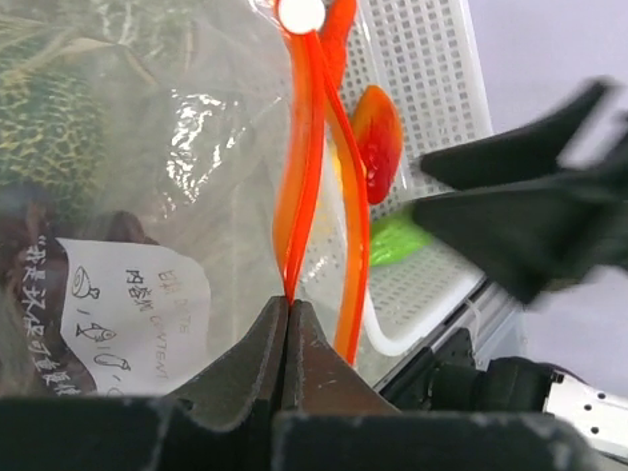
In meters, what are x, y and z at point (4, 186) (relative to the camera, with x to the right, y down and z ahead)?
(-0.183, -0.029, 0.307)

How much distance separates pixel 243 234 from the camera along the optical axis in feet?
1.45

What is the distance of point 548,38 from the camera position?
27.21 inches

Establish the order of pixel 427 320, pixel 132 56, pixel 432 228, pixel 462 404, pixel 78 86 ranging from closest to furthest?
pixel 432 228, pixel 78 86, pixel 132 56, pixel 427 320, pixel 462 404

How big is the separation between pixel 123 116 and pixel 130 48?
4.9 cm

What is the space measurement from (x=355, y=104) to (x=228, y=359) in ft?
1.57

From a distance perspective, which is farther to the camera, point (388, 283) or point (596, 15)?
point (596, 15)

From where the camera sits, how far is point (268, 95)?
0.46 metres

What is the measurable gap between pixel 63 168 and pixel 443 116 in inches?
14.96

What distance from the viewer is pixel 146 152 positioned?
379 mm

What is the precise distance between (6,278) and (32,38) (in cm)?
14.9

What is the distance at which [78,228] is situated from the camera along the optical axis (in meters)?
0.34

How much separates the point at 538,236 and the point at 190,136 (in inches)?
10.50

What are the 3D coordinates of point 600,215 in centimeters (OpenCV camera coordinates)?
(13.0, -0.9, 23.5)

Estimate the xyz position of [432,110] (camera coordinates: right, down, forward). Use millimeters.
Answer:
(126, -133, 557)

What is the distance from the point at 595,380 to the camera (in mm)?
829

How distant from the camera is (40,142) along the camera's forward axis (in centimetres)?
32.2

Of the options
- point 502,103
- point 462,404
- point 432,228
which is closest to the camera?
point 432,228

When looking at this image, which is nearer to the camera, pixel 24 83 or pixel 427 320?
pixel 24 83

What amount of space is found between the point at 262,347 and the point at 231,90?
364 mm

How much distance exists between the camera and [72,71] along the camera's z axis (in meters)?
0.34

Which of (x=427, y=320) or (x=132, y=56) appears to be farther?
(x=427, y=320)

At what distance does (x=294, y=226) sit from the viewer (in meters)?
0.15
